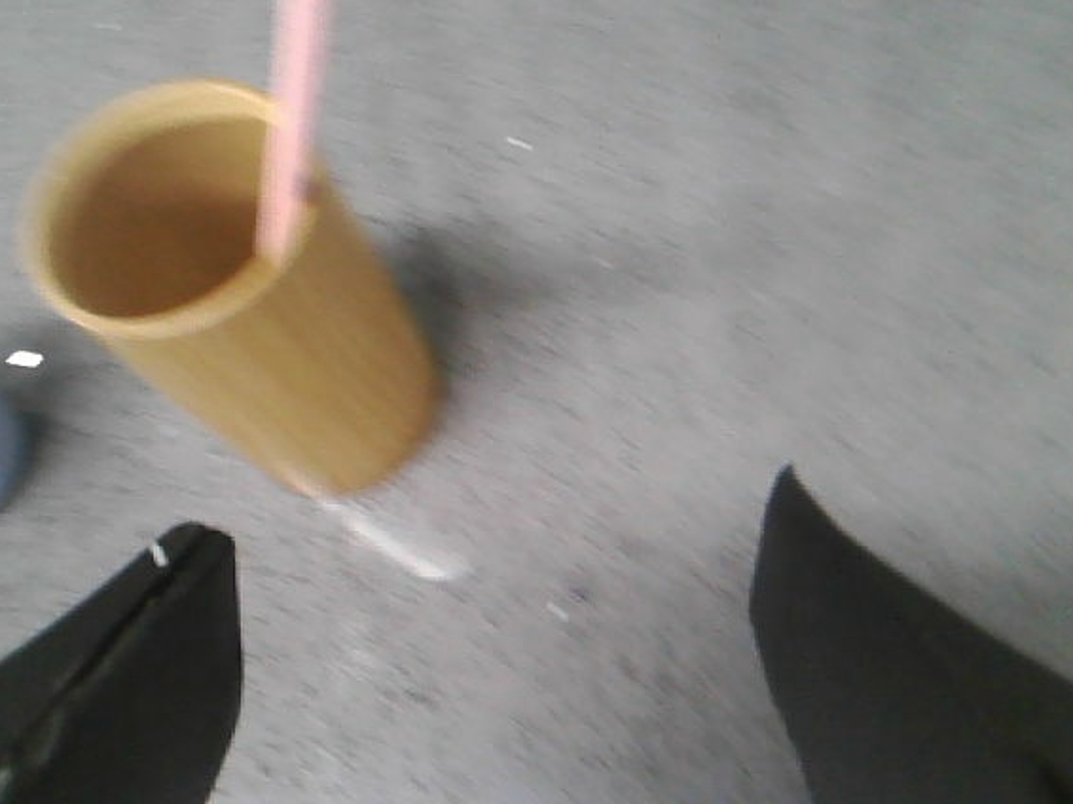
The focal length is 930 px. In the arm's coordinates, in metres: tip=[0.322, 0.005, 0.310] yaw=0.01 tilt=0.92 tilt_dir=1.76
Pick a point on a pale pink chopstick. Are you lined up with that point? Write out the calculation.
Pale pink chopstick: pixel (296, 76)
Going straight down, the gripper lands at: (654, 762)
Gap right in the image ≈ -0.047 m
Gap up in the image ≈ 0.121 m
Image right, in the arm's axes = (cos(yaw), sin(yaw)) = (cos(0.01), sin(0.01)) = (1.000, 0.010)
Image up, in the arm's axes = (-sin(yaw), cos(yaw)) = (-0.010, 1.000)
Move = gap right · image right + gap up · image up = -0.047 · (1.000, 0.010) + 0.121 · (-0.010, 1.000) = (-0.048, 0.121) m
Goal = tip + move = (0.322, 0.005) + (-0.048, 0.121) = (0.274, 0.126) m
Distance to move = √((-0.048)² + 0.121²) = 0.130 m
Lined up (within 0.02 m)? 0.130 ≥ 0.02, so no
